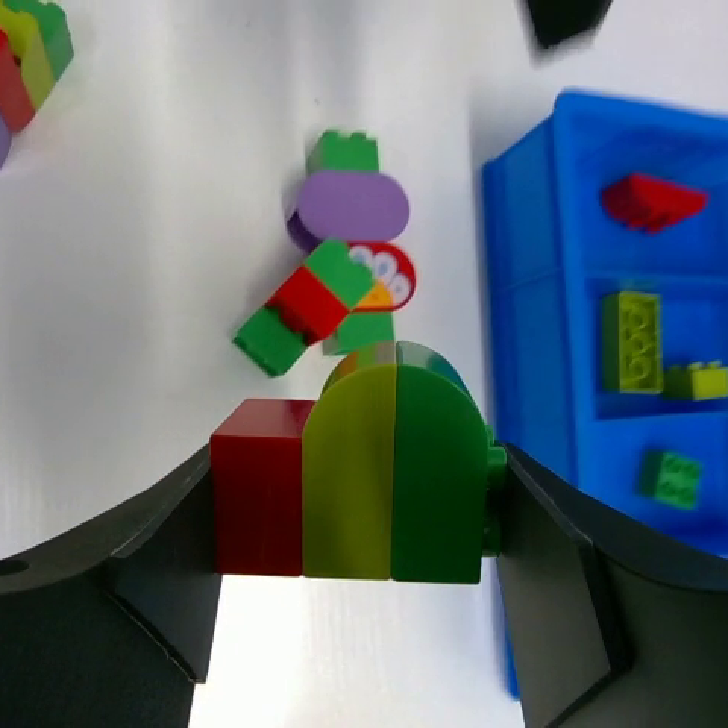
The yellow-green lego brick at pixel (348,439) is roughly 2 cm across.
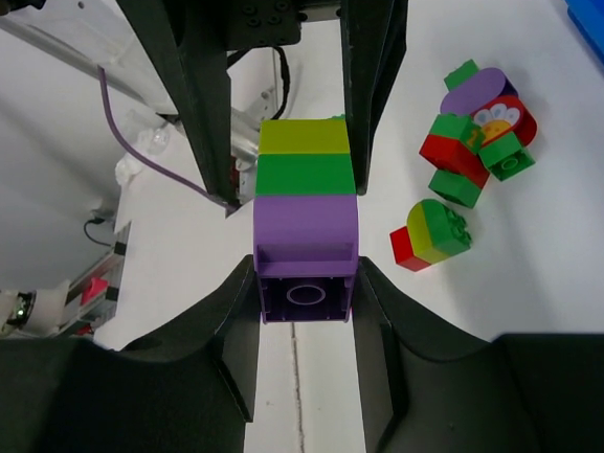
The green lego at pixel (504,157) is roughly 3 cm across.
